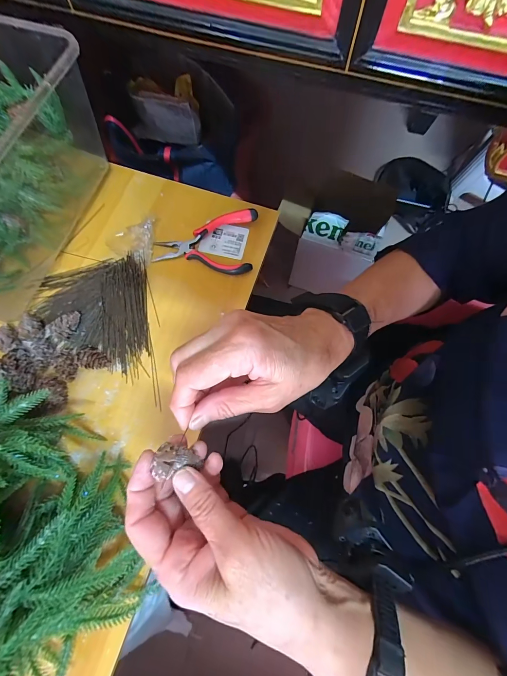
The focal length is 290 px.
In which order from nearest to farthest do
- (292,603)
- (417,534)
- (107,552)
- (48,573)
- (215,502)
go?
(292,603), (215,502), (48,573), (417,534), (107,552)

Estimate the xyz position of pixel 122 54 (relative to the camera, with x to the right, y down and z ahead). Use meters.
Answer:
(-0.235, -0.511, 0.530)

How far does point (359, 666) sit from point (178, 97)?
79.8cm

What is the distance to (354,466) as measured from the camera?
336mm

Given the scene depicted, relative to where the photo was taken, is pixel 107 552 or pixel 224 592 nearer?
pixel 224 592

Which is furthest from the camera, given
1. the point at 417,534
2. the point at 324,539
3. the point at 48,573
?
the point at 324,539

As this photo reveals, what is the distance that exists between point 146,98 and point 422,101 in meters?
0.527

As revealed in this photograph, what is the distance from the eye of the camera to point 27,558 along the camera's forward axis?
0.733 feet

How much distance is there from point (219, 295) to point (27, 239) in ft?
0.807

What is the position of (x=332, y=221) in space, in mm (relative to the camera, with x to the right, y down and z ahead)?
(176, -261, 655)

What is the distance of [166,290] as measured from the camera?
1.201 ft

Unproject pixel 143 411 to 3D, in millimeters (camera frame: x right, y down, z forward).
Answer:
(-122, 81, 327)

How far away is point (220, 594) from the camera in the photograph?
6.07 inches

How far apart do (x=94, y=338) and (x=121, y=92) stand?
52.3 centimetres

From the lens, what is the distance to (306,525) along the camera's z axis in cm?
37.9

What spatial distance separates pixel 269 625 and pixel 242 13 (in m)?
0.453

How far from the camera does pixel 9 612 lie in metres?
0.214

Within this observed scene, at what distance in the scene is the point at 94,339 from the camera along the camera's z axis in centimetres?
34.4

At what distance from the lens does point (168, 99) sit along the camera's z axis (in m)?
0.573

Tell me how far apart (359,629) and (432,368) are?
8.42 inches

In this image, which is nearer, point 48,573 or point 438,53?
point 48,573

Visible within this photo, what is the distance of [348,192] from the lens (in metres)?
0.937

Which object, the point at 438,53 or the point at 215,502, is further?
the point at 438,53
